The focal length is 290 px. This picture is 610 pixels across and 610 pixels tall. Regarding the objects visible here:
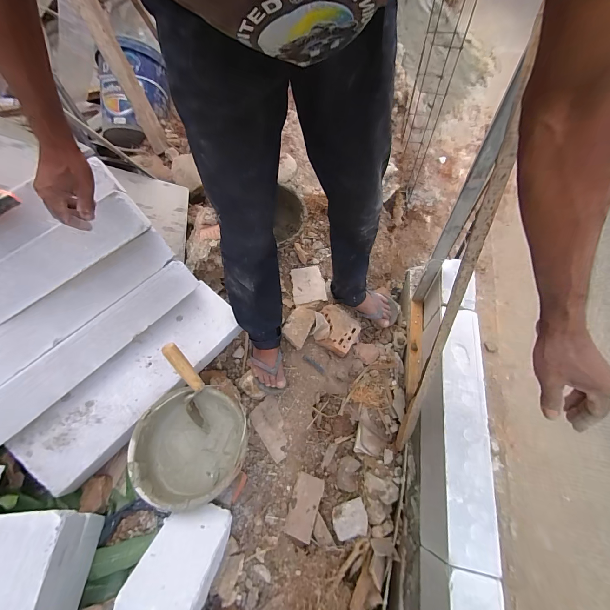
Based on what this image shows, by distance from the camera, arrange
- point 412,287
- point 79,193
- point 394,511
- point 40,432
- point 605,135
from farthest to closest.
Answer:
1. point 412,287
2. point 394,511
3. point 40,432
4. point 79,193
5. point 605,135

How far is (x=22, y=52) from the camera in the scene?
35.5 cm

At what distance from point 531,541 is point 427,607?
1052 mm

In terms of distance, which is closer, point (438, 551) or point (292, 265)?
point (438, 551)

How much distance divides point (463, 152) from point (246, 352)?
237.3cm

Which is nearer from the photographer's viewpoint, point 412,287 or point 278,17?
point 278,17

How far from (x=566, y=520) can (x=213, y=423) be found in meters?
1.646

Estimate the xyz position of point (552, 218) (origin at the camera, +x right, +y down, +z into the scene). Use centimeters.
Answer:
(28.0, -9.7, 32.9)

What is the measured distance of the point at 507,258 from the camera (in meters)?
1.729

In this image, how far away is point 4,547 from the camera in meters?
0.491

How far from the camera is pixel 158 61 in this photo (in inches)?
46.45

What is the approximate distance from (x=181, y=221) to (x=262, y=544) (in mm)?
1010

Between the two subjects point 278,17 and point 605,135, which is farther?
point 605,135

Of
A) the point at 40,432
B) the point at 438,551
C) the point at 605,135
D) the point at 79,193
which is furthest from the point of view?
the point at 40,432

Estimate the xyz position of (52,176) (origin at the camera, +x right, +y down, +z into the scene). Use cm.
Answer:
(-38.2, -19.4, 44.2)

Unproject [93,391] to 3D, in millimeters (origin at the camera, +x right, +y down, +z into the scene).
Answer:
(-530, 216, 731)

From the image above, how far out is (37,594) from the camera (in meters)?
0.466

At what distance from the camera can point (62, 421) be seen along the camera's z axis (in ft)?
2.273

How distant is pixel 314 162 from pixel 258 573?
0.909 m

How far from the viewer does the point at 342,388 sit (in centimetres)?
95.9

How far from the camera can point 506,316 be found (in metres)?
1.673

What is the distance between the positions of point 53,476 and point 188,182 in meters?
0.975

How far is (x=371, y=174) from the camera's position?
590mm
